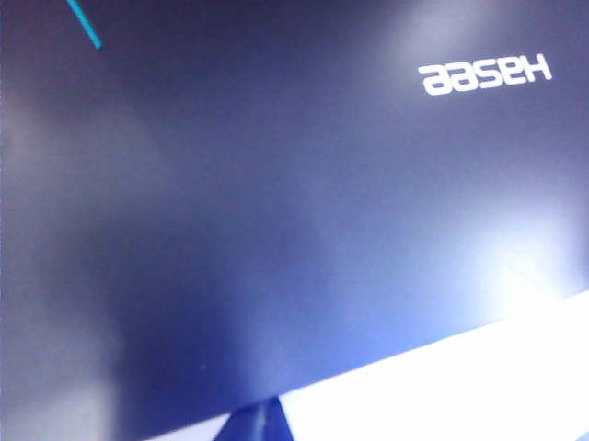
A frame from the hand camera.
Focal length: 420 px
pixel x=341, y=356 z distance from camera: 0.092 meters
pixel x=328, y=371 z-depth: 0.090 meters
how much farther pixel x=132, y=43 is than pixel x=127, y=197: 0.029 meters
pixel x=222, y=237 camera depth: 0.099 meters
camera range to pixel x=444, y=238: 0.110 meters
